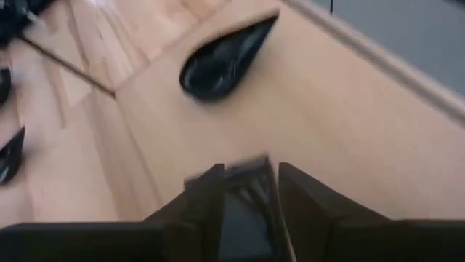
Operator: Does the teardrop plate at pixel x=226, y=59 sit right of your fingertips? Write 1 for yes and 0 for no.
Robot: 0
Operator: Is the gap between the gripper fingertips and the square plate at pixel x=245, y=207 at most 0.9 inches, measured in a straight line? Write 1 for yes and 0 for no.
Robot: 0
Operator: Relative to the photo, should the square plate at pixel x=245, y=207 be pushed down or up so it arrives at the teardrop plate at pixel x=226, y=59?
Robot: up
